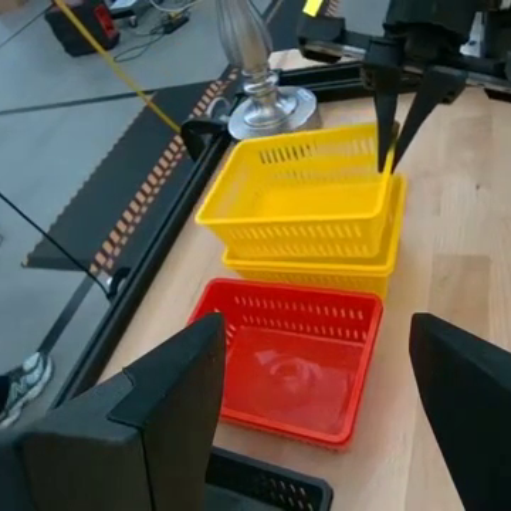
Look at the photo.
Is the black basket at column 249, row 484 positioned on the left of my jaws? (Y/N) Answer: Y.
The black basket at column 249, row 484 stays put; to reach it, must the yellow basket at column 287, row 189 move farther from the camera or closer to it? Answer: Closer.
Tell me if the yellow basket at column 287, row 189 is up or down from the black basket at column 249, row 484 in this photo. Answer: Up.
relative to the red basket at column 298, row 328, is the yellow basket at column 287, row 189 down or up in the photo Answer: Up.
